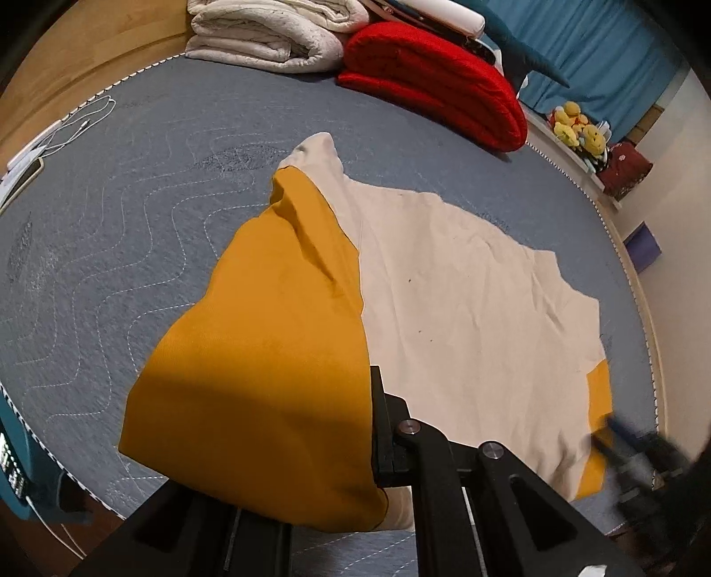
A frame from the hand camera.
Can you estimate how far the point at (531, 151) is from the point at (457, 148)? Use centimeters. 70cm
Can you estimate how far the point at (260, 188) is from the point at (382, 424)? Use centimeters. 31cm
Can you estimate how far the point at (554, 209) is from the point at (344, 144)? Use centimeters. 65cm
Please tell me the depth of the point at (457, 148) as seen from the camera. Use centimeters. 57cm
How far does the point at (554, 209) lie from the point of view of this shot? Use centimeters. 62cm
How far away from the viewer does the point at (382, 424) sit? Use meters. 0.08m
